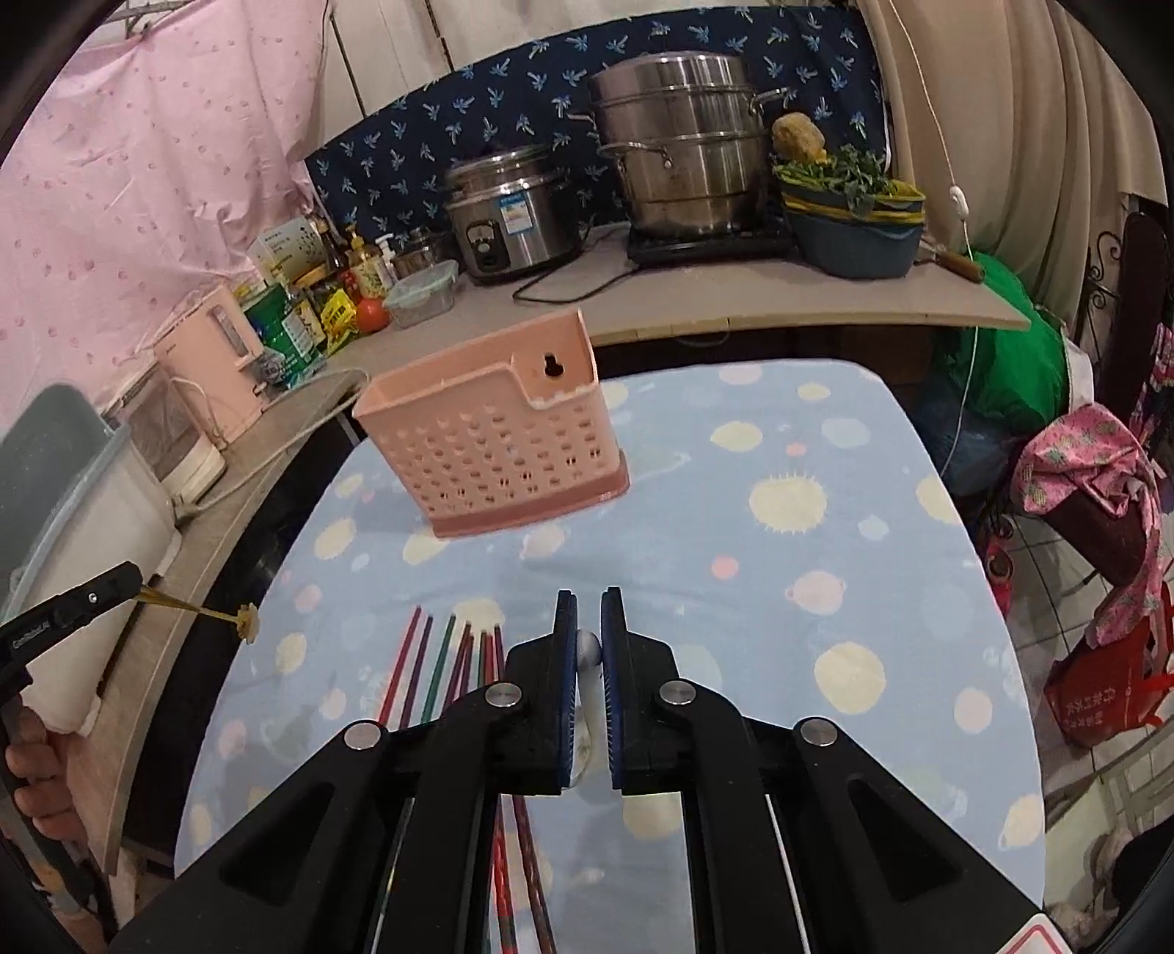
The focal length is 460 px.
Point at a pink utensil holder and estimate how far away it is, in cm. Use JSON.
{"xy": [495, 432], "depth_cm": 32.4}
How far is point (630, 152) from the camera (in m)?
0.548
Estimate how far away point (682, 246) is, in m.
0.631
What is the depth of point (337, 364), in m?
0.770
